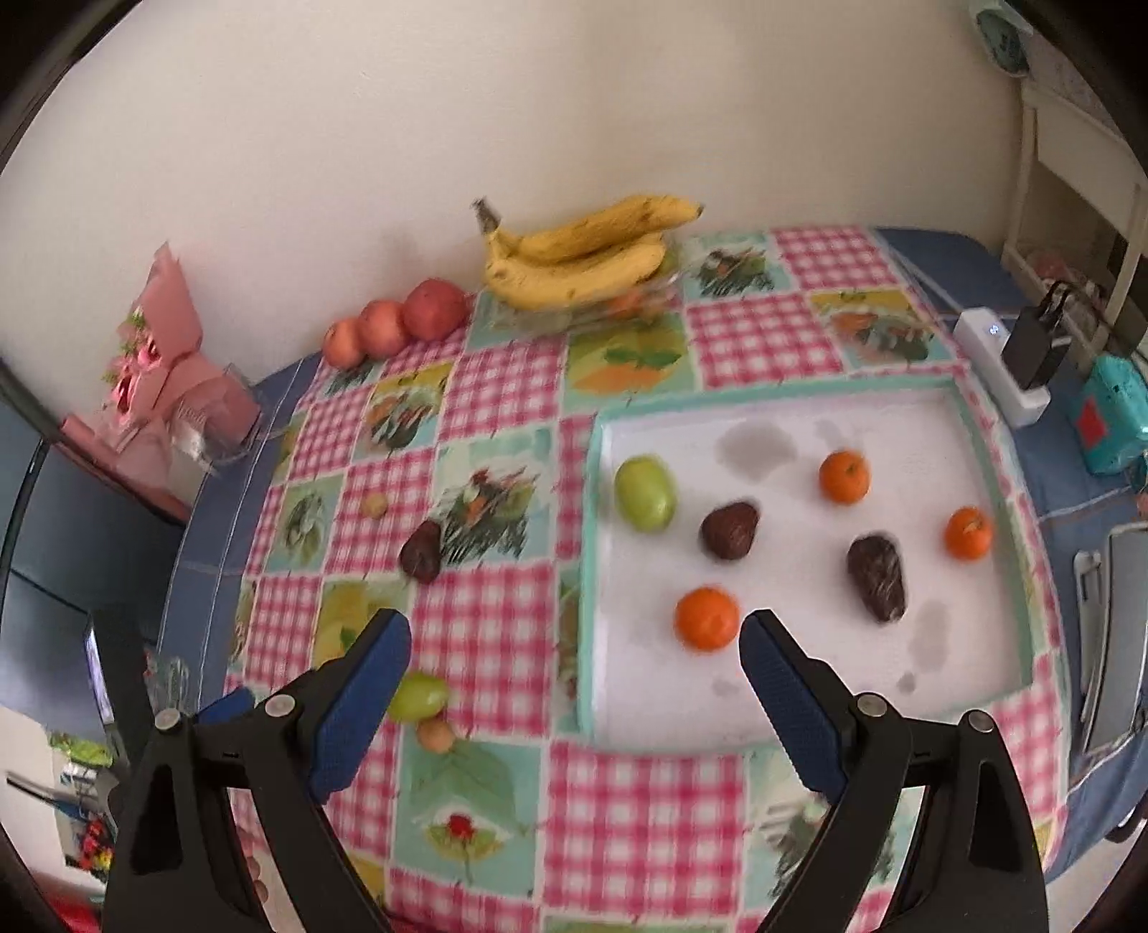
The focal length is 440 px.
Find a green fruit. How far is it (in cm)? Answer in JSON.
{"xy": [643, 490], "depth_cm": 27.3}
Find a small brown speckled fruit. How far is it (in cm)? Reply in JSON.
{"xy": [436, 736], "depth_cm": 25.8}
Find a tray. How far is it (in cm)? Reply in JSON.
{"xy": [683, 704], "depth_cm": 23.9}
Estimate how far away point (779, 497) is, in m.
0.275
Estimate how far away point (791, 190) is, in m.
0.369
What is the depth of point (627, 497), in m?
0.278
